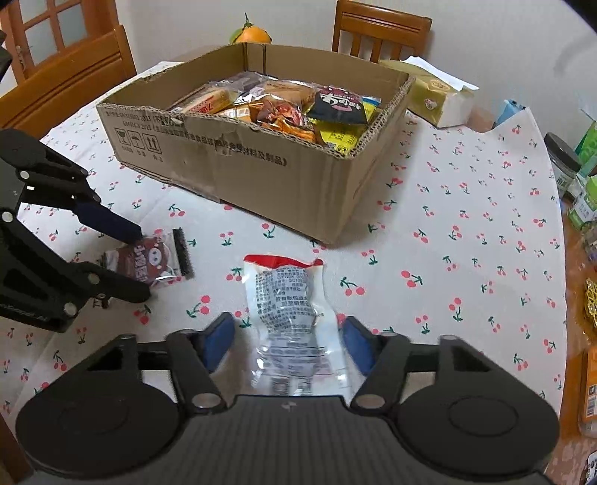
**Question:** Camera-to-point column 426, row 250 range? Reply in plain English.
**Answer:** Its depth is about 19.8 cm.

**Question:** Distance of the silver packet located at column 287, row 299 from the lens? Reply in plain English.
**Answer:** The camera is 15.7 cm from the silver packet located at column 287, row 299.

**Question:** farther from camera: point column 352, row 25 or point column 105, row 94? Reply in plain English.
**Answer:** Point column 352, row 25 is the more distant one.

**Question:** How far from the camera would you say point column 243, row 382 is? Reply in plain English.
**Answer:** Point column 243, row 382 sits about 14.3 cm away.

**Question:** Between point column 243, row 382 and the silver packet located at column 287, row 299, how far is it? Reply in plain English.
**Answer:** They're about 5.5 cm apart.

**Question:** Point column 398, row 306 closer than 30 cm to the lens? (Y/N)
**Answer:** Y

